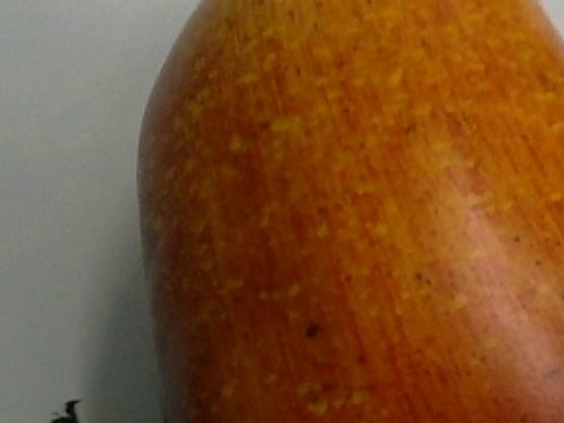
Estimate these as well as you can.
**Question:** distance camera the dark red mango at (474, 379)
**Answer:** Its depth is about 6.0 centimeters.

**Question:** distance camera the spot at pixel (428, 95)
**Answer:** Its depth is about 7.1 centimeters.

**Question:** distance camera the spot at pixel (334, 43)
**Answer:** Its depth is about 7.5 centimeters.

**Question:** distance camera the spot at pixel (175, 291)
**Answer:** Its depth is about 7.6 centimeters.

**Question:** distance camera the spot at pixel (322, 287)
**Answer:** Its depth is about 6.5 centimeters.

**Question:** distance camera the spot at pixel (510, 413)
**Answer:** Its depth is about 5.9 centimeters.

